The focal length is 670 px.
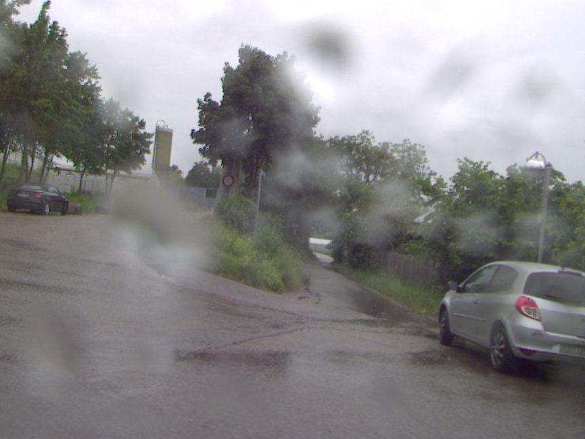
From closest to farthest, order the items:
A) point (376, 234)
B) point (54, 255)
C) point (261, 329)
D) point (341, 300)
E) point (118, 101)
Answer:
point (261, 329), point (54, 255), point (341, 300), point (376, 234), point (118, 101)

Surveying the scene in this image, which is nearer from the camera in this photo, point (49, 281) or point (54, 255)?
point (49, 281)

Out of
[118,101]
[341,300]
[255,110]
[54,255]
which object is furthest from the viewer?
[118,101]

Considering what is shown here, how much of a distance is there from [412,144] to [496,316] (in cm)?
5860

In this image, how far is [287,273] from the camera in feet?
66.5

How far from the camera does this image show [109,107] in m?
60.8

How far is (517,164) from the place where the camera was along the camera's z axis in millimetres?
20957

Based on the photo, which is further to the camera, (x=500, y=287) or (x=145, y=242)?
(x=145, y=242)

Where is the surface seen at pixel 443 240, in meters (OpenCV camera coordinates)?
(4.06, 0.54, 18.26)

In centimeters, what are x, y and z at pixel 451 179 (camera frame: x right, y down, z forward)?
(467, -113, 1996)

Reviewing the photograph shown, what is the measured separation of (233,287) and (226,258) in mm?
3032

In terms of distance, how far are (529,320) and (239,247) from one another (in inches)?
472

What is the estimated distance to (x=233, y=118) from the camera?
37166mm

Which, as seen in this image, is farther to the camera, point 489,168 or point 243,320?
point 489,168

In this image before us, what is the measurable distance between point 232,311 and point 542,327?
4963 mm

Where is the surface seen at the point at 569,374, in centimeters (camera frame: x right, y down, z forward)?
(412, 223, 1016)

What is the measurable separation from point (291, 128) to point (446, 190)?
1893 centimetres

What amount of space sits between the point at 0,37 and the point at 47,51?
8.39 metres

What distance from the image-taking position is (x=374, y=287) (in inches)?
1048

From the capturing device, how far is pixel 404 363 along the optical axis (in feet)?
28.0

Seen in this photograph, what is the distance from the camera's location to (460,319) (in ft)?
35.2

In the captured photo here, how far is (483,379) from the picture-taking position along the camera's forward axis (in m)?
8.33

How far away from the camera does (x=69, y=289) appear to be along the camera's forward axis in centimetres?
1058
